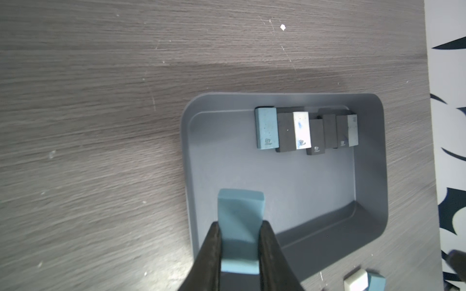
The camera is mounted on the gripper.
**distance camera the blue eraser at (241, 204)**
7.5 cm

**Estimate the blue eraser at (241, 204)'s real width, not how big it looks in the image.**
1.9 cm

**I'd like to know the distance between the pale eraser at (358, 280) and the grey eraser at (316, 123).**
25.2 cm

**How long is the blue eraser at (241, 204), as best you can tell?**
4.1 cm

